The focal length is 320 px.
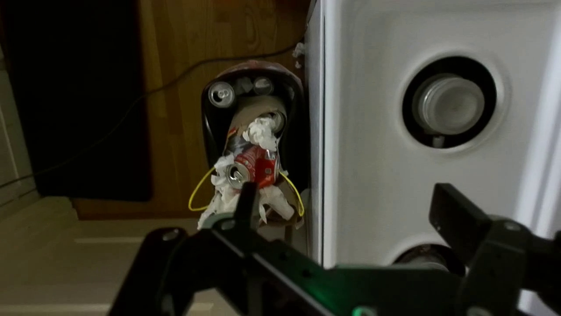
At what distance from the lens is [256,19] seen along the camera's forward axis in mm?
1147

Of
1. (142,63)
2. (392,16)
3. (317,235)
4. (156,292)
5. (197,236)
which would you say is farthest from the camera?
(142,63)

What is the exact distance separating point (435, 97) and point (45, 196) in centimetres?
166.3

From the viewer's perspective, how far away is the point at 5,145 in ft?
4.220

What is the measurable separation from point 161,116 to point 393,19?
1.129 metres

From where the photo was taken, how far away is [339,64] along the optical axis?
0.332 metres

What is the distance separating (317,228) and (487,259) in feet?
1.062

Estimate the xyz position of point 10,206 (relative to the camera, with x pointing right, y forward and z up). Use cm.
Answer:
(-112.1, 132.4, -19.2)

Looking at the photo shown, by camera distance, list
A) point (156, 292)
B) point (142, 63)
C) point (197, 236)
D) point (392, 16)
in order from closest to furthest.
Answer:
point (156, 292), point (197, 236), point (392, 16), point (142, 63)

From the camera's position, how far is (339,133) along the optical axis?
0.355 m

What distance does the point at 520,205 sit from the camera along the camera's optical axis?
0.379 meters

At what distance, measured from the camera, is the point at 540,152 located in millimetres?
354

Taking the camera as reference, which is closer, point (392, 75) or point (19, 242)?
point (392, 75)

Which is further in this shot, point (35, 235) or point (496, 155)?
point (35, 235)

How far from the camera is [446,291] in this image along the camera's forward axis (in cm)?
8.6

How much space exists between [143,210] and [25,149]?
562 millimetres

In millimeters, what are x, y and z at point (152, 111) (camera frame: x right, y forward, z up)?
(-520, 1281, 191)

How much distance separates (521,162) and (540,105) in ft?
0.215

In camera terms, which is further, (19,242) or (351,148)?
(19,242)

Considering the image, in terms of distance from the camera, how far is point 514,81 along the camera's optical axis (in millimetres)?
339

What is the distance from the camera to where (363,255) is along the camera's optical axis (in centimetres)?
42.1

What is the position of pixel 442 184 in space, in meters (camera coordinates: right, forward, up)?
(0.075, 0.152, -0.012)

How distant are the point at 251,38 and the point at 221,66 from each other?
153mm
